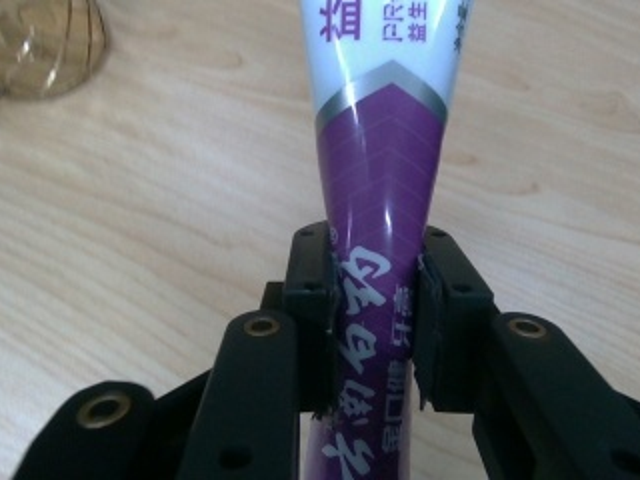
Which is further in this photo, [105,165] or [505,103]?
[505,103]

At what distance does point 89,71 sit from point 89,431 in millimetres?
221

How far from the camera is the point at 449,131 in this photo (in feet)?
0.74

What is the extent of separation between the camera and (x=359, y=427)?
0.09 metres

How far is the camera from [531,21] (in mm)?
254

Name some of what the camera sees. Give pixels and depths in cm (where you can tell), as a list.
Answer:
- amber glass tumbler (23, 47)
- table (103, 279): 19.1 cm
- toothpaste tube (383, 151): 8.1 cm

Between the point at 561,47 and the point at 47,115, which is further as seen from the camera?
the point at 561,47

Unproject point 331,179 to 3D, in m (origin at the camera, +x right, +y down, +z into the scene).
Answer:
(0.002, -0.012, 0.086)

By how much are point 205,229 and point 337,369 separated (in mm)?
132

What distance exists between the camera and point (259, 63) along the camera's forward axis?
0.772 feet

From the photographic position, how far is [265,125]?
0.22 metres

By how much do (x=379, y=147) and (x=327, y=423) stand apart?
2.22 inches

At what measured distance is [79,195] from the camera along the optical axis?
204 mm

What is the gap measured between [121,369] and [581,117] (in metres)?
0.26

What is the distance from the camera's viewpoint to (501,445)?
0.224 ft

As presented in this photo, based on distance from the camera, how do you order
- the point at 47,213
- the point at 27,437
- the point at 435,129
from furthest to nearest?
the point at 47,213 > the point at 27,437 > the point at 435,129

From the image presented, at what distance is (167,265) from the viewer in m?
0.19

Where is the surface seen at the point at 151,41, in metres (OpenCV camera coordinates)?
(-0.093, -0.109, 0.238)
